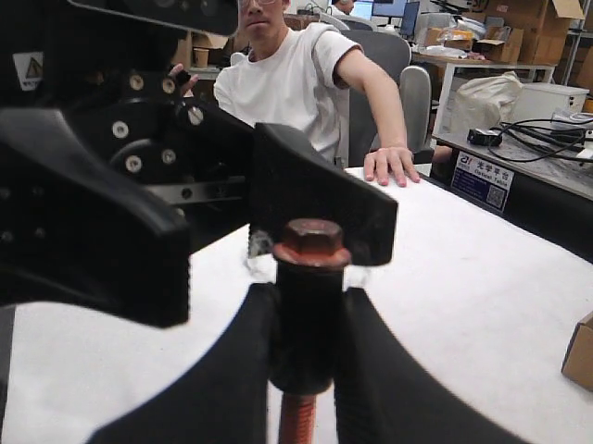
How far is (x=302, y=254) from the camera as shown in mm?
108

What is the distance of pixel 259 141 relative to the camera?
16.6 centimetres

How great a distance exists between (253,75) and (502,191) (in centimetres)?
56.4

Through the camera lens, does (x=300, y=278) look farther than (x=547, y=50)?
No

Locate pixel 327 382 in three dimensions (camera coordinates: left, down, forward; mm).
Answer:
(-6, 45, 112)

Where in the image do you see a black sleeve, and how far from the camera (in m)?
[303, 324], 0.108 m

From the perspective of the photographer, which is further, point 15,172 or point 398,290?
point 398,290

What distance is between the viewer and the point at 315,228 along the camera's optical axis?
0.363 ft

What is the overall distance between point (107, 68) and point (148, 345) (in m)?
0.254

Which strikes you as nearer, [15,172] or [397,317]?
[15,172]

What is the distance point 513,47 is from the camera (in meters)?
2.558

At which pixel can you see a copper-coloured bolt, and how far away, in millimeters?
[313,242], 107 millimeters

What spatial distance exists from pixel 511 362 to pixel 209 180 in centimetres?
30.7

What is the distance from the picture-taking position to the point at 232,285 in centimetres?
43.8

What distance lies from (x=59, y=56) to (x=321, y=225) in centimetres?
11.2

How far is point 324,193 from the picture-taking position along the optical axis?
0.457 ft

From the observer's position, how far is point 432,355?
1.191 ft

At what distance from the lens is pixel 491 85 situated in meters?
2.501

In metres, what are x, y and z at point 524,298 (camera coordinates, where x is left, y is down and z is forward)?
(-0.218, 0.095, 0.449)
